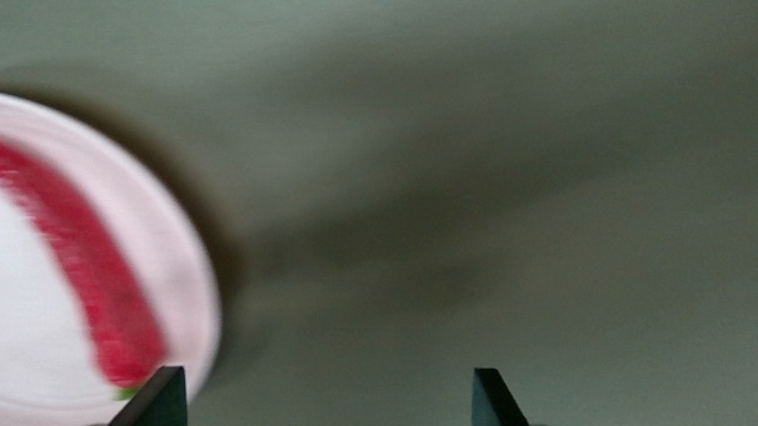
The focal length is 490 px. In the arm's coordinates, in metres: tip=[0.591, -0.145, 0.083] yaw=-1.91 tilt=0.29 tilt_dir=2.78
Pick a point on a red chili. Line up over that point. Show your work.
Red chili: at (95, 265)
Spot straight below the gripper: (342, 251)
Offset right in the picture ≈ -0.114 m
Offset up in the picture ≈ 0.007 m (measured in the arm's xy plane; from this camera angle, the point appears below the landing spot)
Picture right, in the arm's axes = (cos(yaw), sin(yaw)) = (cos(-1.91), sin(-1.91)) = (-0.333, -0.943)
Picture up, in the arm's axes = (-sin(yaw), cos(yaw)) = (0.943, -0.333)
Move = offset right × picture right + offset up × picture up = -0.114 × (-0.333, -0.943) + 0.007 × (0.943, -0.333) = (0.045, 0.105) m
New position = tip + move = (0.591, -0.145) + (0.045, 0.105) = (0.636, -0.040) m
Length of the move = √(0.045² + 0.105²) = 0.114 m
Already lined up (within 0.02 m)? 0.114 ≥ 0.02, so no
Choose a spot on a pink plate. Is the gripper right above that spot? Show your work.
Pink plate: at (8, 302)
Spot straight below the gripper: (342, 251)
Offset right in the picture ≈ -0.177 m
Offset up in the picture ≈ -0.025 m
Picture right, in the arm's axes = (cos(yaw), sin(yaw)) = (cos(-1.91), sin(-1.91)) = (-0.333, -0.943)
Picture up, in the arm's axes = (-sin(yaw), cos(yaw)) = (0.943, -0.333)
Move = offset right × picture right + offset up × picture up = -0.177 × (-0.333, -0.943) + (-0.025) × (0.943, -0.333) = (0.035, 0.175) m
New position = tip + move = (0.591, -0.145) + (0.035, 0.175) = (0.626, 0.030) m
Length of the move = √(0.035² + 0.175²) = 0.178 m
Lined up (within 0.02 m)? 0.178 ≥ 0.02, so no
